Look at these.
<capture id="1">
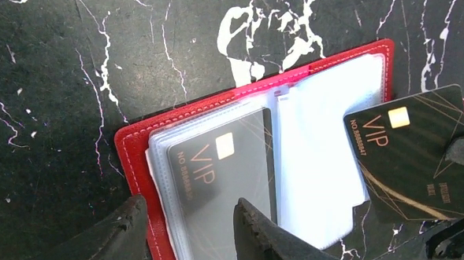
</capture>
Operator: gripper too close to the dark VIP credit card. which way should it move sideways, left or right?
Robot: Left.
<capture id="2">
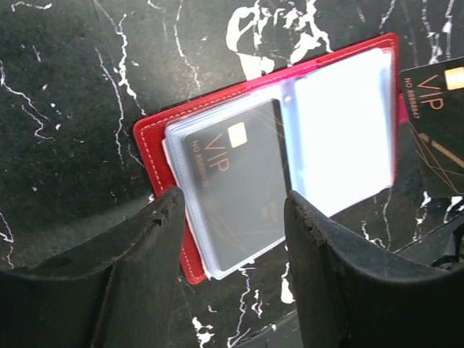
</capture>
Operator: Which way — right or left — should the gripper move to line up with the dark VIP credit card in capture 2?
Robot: Right.
